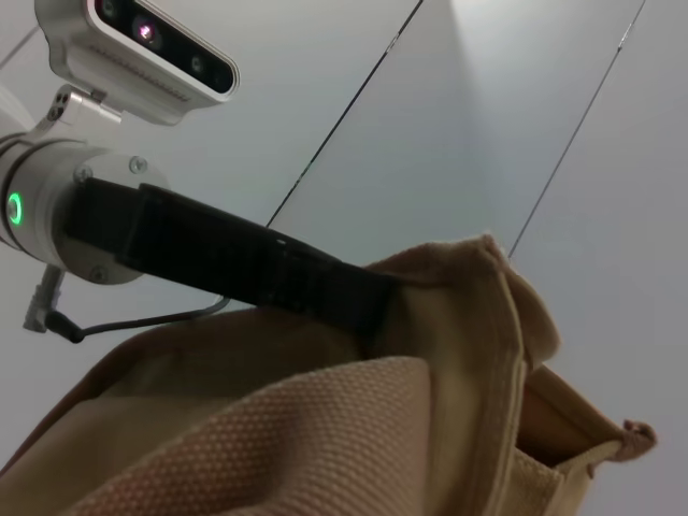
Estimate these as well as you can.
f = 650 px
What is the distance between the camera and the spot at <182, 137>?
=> 994 millimeters.
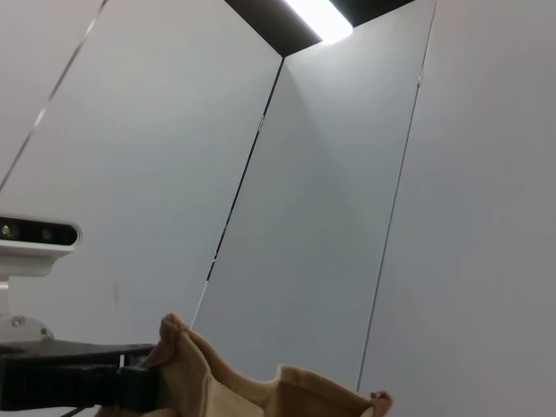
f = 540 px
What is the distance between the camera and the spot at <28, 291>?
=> 934 millimeters.
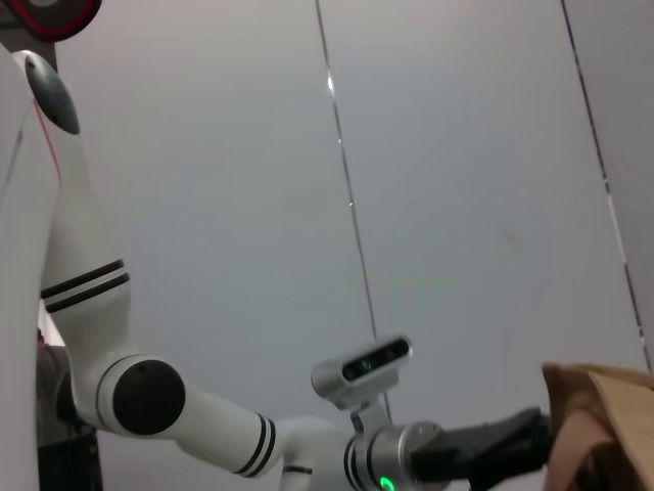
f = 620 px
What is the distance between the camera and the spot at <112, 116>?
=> 1018 millimeters.
